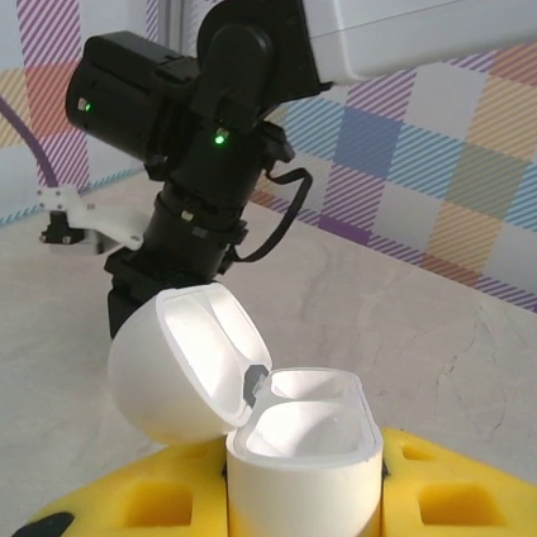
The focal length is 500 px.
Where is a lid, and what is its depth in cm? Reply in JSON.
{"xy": [190, 359], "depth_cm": 7.0}
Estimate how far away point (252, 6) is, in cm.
25.5
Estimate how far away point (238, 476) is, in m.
0.062
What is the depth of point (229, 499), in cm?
6.4
